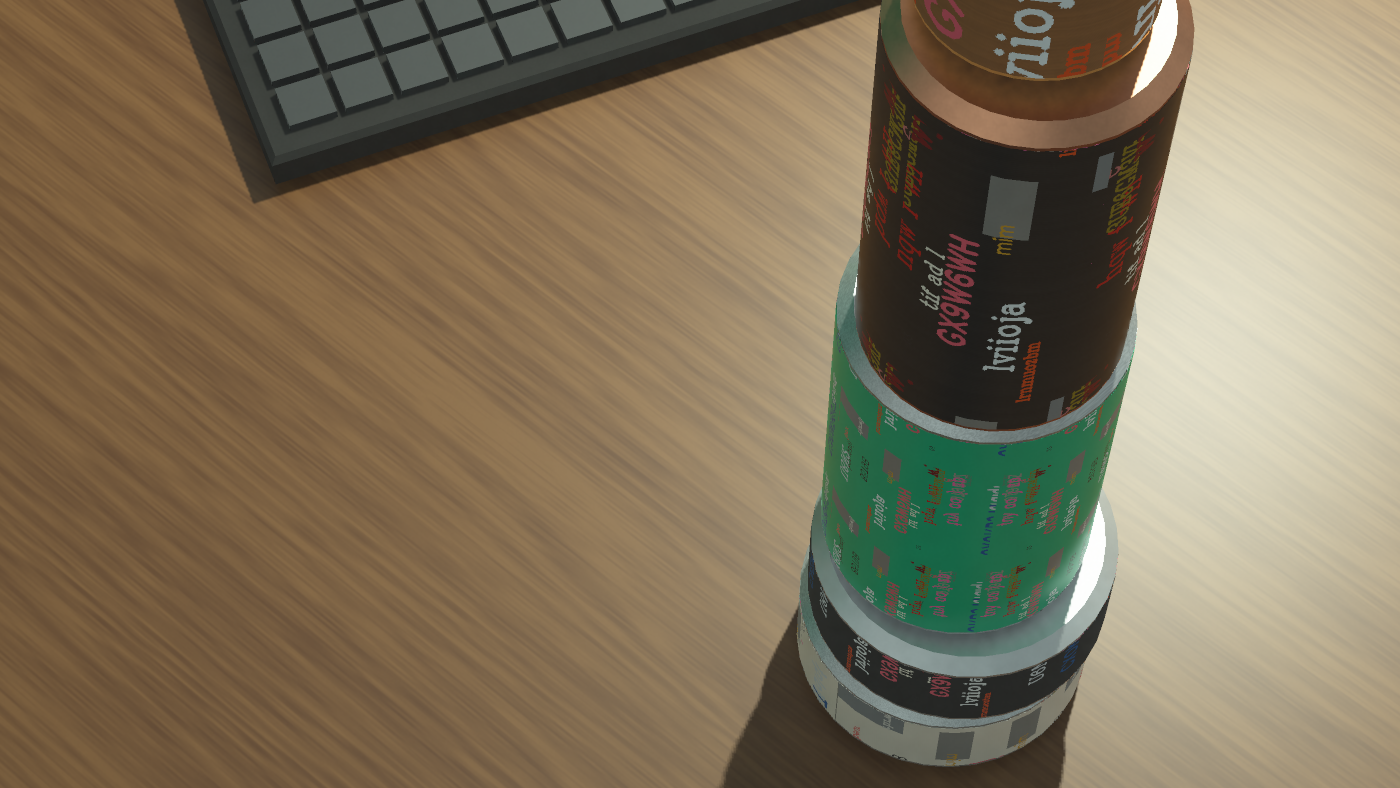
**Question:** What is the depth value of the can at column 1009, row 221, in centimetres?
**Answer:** 63.7 centimeters

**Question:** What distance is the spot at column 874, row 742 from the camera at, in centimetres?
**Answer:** 86.1 centimeters

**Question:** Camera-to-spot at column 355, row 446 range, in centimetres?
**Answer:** 92.2 centimeters

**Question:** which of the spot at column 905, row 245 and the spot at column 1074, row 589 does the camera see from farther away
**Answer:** The spot at column 1074, row 589

